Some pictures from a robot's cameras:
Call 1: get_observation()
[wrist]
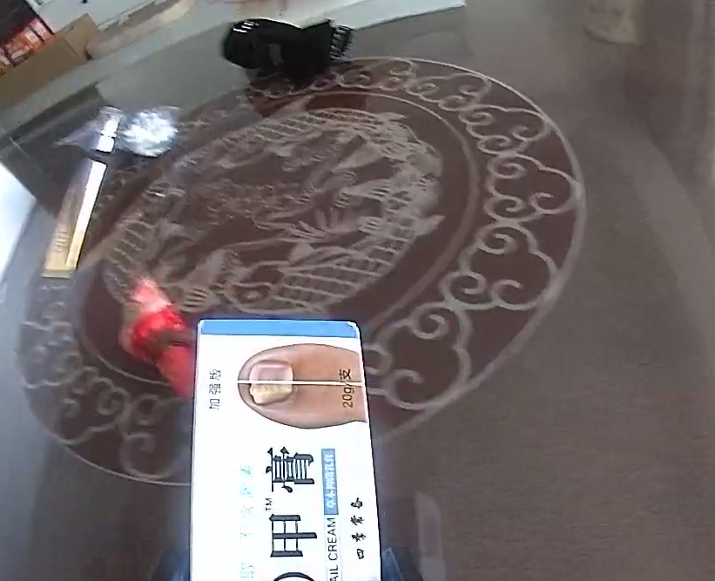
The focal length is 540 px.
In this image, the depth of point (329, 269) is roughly 0.268 metres.
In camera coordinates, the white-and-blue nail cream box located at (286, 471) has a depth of 0.107 metres.
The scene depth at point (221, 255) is 0.298 metres.
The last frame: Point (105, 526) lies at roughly 0.212 metres from the camera.
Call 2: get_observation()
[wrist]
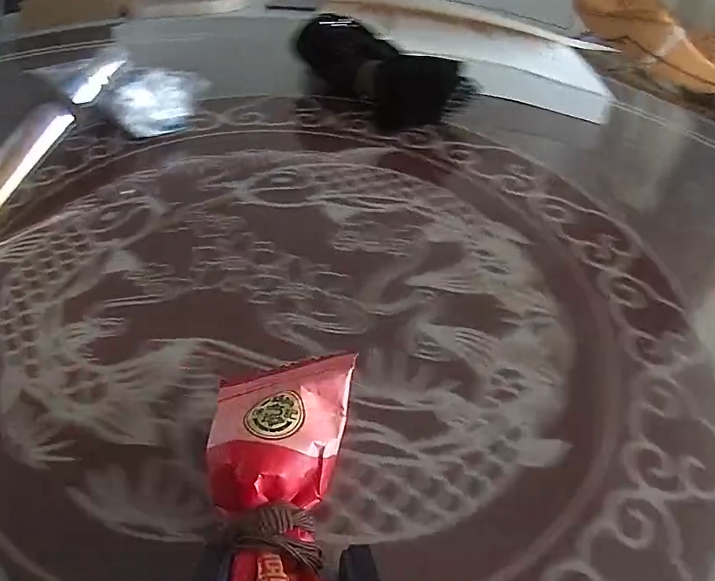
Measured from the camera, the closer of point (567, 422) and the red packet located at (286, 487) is the red packet located at (286, 487).
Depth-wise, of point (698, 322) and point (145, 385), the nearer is point (145, 385).
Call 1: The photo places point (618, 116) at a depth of 0.291 metres.
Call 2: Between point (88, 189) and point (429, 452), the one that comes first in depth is point (429, 452).
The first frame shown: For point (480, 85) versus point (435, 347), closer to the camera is point (435, 347).
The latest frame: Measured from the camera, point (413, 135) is 0.277 metres away.
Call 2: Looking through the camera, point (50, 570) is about 0.105 metres away.
